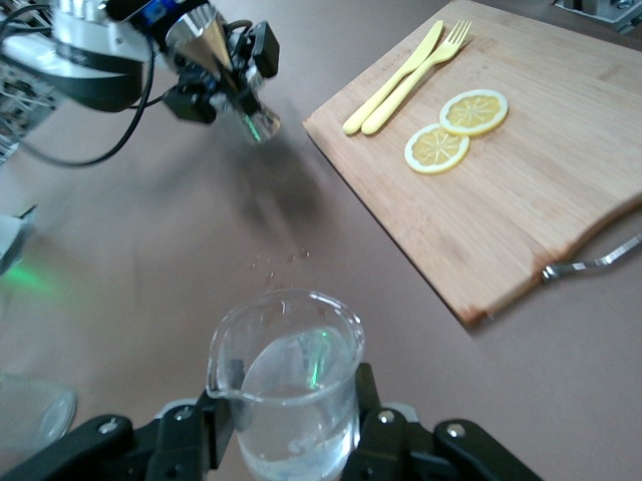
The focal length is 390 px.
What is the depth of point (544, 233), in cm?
26.7
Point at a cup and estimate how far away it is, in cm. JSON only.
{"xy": [286, 351], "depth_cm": 19.1}
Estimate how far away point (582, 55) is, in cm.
32.5
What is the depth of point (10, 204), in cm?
100.1
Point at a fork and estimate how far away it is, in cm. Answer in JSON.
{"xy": [448, 47], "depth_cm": 40.7}
